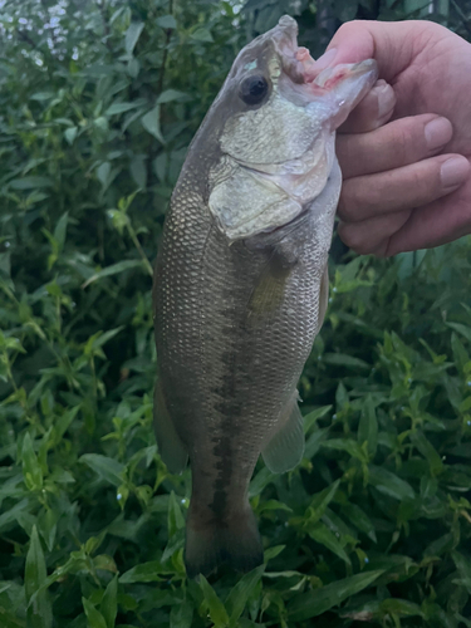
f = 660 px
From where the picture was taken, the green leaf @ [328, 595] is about sixteen inches away.
